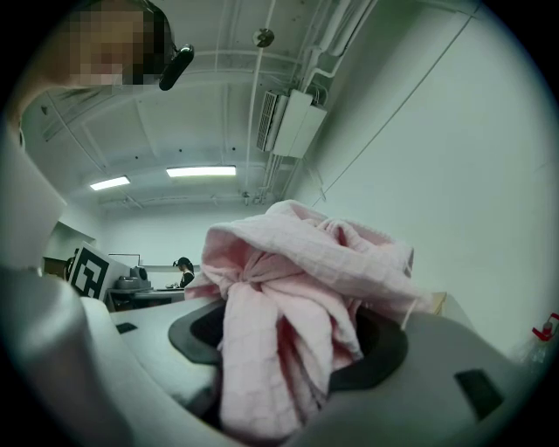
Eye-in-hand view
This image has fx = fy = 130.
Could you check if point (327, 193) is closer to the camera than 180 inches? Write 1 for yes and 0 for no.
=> 1
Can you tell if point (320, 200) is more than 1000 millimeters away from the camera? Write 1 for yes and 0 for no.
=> 1
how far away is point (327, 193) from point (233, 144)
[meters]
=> around 2.017 meters
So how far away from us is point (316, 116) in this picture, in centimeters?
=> around 142.7 centimeters
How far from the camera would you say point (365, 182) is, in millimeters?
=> around 1206 millimeters
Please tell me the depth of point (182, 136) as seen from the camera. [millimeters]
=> around 1824 millimeters
